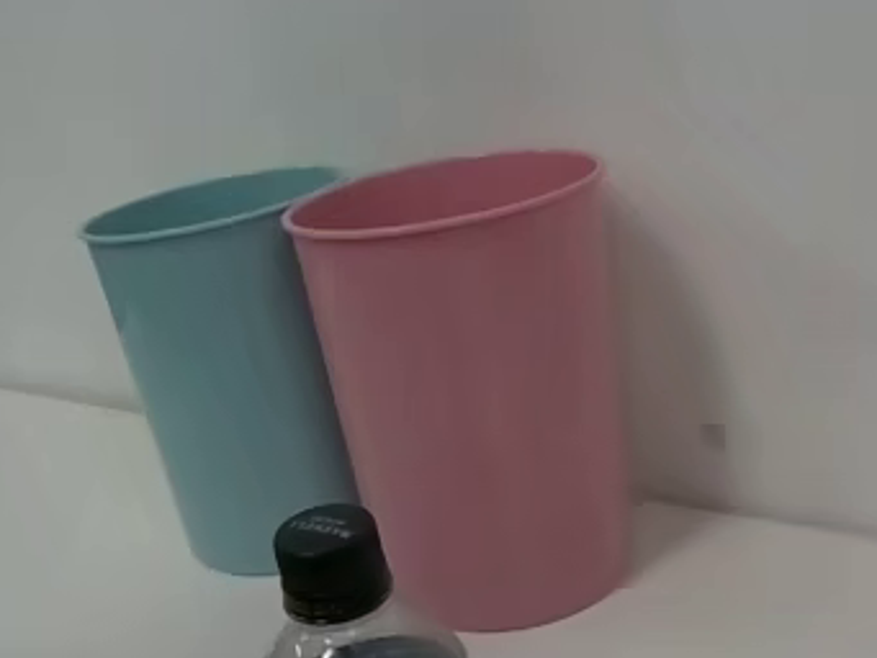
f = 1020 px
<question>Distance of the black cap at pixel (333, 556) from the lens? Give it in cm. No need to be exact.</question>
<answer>28</answer>
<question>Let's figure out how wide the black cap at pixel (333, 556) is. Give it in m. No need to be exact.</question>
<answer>0.03</answer>
